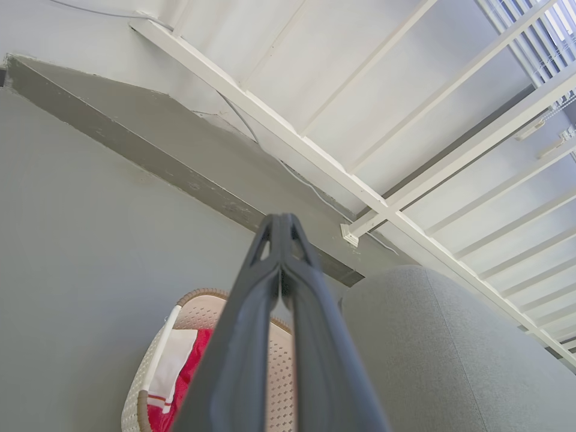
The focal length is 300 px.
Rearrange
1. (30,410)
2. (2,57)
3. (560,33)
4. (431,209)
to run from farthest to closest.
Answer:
(431,209)
(560,33)
(2,57)
(30,410)

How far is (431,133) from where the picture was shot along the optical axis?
3.462ft

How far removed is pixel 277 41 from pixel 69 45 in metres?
0.441

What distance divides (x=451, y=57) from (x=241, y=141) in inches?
27.06

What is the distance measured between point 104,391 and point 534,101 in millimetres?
1084

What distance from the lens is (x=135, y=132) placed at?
0.635 metres

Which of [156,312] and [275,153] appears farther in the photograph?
[275,153]

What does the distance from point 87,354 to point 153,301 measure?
0.133 metres

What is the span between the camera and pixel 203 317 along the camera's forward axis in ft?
1.576

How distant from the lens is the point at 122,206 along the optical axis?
591 millimetres

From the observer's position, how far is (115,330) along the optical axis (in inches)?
17.96

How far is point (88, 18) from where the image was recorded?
534 mm

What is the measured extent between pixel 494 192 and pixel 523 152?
0.214 m

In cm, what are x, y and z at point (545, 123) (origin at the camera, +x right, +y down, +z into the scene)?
(76.7, -27.5, 88.6)

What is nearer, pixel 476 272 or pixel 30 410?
pixel 30 410

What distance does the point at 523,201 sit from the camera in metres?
0.998

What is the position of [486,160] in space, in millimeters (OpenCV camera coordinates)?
(694, -195, 1051)

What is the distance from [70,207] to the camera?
0.512 meters

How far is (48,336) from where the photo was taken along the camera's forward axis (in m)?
0.391

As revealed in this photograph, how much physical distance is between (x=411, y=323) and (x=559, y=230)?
88.7 cm

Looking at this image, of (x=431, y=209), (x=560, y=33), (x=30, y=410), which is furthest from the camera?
(x=431, y=209)

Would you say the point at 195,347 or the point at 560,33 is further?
the point at 560,33

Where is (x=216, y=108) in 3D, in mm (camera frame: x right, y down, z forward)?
(-229, -348, 922)
